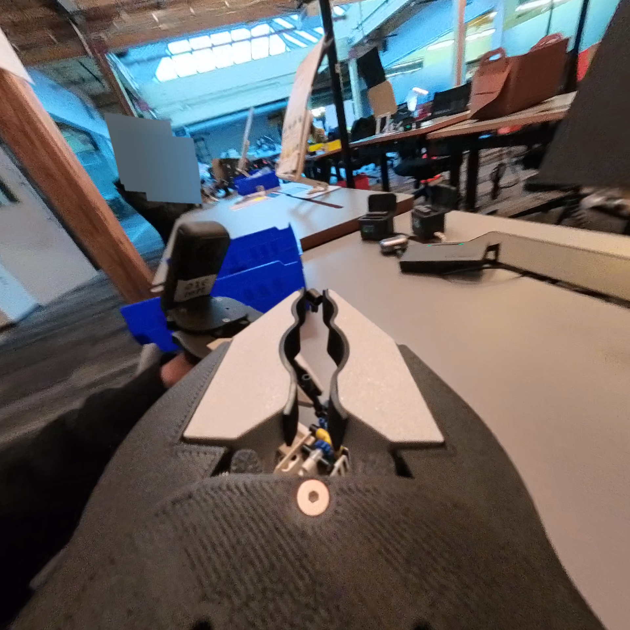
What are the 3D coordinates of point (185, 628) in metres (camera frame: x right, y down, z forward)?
(-0.018, 0.043, 0.036)

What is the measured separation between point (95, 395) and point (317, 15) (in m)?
6.806

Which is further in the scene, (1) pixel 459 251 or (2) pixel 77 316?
(2) pixel 77 316

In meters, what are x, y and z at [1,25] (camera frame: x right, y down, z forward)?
(-4.244, -3.915, 3.578)

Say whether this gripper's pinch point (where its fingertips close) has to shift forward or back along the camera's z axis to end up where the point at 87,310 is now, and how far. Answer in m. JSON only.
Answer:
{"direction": "forward", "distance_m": 2.808}

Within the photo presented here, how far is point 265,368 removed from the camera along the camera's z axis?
0.084 m

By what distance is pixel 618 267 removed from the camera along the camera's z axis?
35.1cm

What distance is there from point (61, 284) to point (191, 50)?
4801 mm

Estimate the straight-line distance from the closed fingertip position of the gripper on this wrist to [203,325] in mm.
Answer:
136

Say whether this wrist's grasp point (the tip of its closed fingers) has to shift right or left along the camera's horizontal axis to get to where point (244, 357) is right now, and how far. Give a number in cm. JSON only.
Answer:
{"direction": "left", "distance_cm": 2.3}

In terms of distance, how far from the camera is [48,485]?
24.1 cm

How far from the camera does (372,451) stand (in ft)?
0.222

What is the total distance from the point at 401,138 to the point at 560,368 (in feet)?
8.546

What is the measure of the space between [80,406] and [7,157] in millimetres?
5202

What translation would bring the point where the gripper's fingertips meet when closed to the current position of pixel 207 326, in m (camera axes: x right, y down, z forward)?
(-0.097, 0.025, 0.086)

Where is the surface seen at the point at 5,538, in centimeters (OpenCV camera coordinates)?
(-26.9, 19.4, 23.0)

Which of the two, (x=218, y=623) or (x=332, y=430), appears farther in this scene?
(x=332, y=430)

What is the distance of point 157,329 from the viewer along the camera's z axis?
1.371ft

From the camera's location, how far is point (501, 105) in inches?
63.32

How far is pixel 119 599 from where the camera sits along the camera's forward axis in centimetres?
3.9

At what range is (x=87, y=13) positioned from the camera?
12.495ft

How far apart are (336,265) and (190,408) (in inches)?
20.74

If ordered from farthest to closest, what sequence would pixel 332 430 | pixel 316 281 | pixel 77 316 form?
pixel 77 316 > pixel 316 281 > pixel 332 430

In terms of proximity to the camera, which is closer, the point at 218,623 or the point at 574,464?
the point at 218,623

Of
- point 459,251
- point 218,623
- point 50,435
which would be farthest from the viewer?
point 459,251

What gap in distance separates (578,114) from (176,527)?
0.396m

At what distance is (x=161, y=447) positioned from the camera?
2.44 inches
